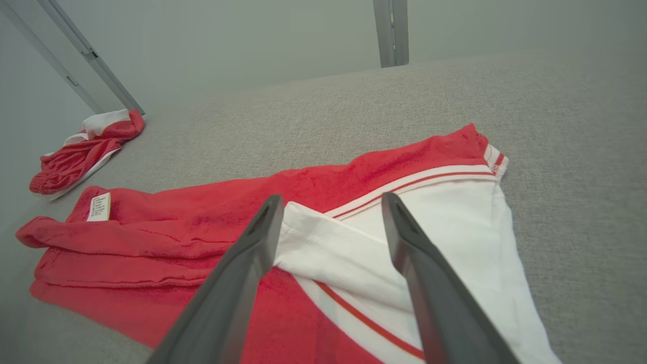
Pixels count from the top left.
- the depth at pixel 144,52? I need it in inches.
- About 31.6in from the camera.
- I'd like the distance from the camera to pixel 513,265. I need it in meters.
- Estimated at 0.136m.
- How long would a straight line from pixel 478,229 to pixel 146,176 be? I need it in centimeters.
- That's roughly 37.1cm.
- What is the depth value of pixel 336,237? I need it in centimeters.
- Looks like 15.6cm.
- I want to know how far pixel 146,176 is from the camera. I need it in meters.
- 0.323m, roughly.
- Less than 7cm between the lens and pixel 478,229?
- no
